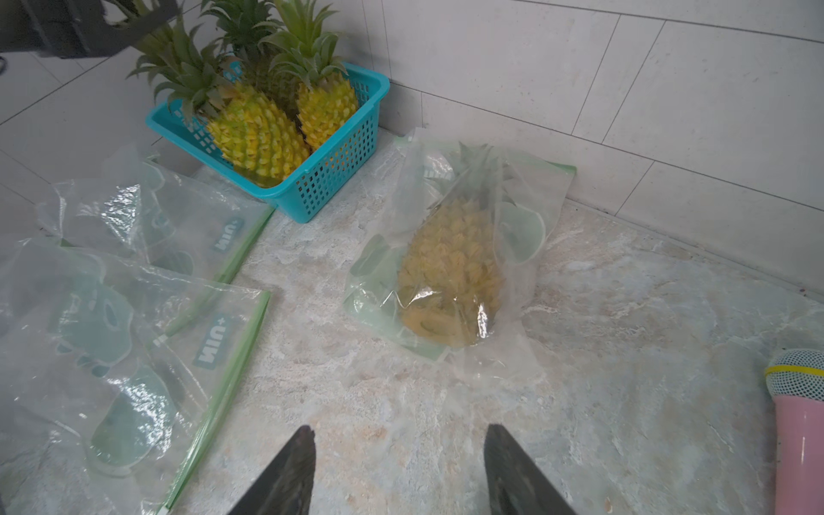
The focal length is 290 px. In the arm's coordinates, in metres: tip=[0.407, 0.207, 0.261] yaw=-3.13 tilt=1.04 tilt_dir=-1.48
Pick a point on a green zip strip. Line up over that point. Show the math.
Green zip strip: at (221, 399)
Spot straight below the gripper: (431, 463)
Error right in the image ≈ -0.252 m
Error up in the image ≈ 0.060 m
Image right, in the arm's axes = (cos(yaw), sin(yaw)) = (cos(-3.13), sin(-3.13)) = (-1.000, -0.012)
Image up, in the arm's axes = (-sin(yaw), cos(yaw)) = (0.012, -1.000)
Move = error right × image right + error up × image up = -0.252 × (-1.000, -0.012) + 0.060 × (0.012, -1.000) = (0.253, -0.057) m
Target = tip + move = (0.407, 0.207) + (0.253, -0.057) = (0.660, 0.150) m
Distance to move = √(0.253² + (-0.057)²) = 0.259 m
Lined up before the move (within 0.02 m)? 0.259 ≥ 0.02, so no
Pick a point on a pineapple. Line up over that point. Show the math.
Pineapple: at (327, 101)
Spot straight below the gripper: (431, 463)
Error right in the image ≈ -0.122 m
Error up in the image ≈ 0.406 m
Image right, in the arm's axes = (cos(yaw), sin(yaw)) = (cos(-3.13), sin(-3.13)) = (-1.000, -0.012)
Image up, in the arm's axes = (-sin(yaw), cos(yaw)) = (0.012, -1.000)
Move = error right × image right + error up × image up = -0.122 × (-1.000, -0.012) + 0.406 × (0.012, -1.000) = (0.127, -0.405) m
Target = tip + move = (0.407, 0.207) + (0.127, -0.405) = (0.534, -0.198) m
Distance to move = √(0.127² + (-0.405)²) = 0.424 m
Lined up before the move (within 0.02 m)? 0.424 ≥ 0.02, so no
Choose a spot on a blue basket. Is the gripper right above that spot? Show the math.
Blue basket: at (341, 158)
Spot straight below the gripper: (431, 463)
Error right in the image ≈ -0.117 m
Error up in the image ≈ 0.370 m
Image right, in the arm's axes = (cos(yaw), sin(yaw)) = (cos(-3.13), sin(-3.13)) = (-1.000, -0.012)
Image up, in the arm's axes = (-sin(yaw), cos(yaw)) = (0.012, -1.000)
Move = error right × image right + error up × image up = -0.117 × (-1.000, -0.012) + 0.370 × (0.012, -1.000) = (0.121, -0.369) m
Target = tip + move = (0.407, 0.207) + (0.121, -0.369) = (0.528, -0.162) m
Distance to move = √(0.121² + (-0.369)²) = 0.388 m
Lined up (within 0.02 m)? 0.388 ≥ 0.02, so no
